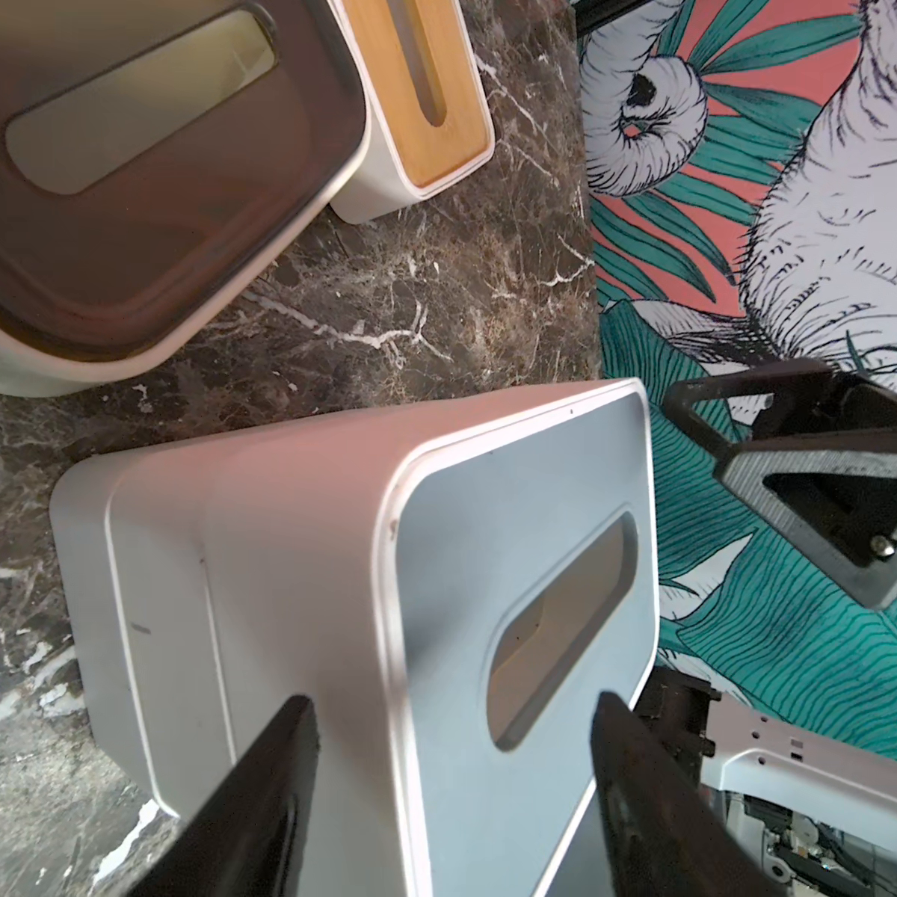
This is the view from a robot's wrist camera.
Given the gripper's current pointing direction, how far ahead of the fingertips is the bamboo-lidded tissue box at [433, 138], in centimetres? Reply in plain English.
I'd say 28.9 centimetres.
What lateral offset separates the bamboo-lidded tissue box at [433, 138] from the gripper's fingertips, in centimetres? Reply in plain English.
0.9 centimetres left.
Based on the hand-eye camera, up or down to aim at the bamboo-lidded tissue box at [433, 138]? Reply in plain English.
Up, toward the bamboo-lidded tissue box at [433, 138].
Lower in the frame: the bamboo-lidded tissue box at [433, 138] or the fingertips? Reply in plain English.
The fingertips are lower in the frame.
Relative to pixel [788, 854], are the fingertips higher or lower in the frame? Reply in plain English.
The fingertips are higher in the frame.
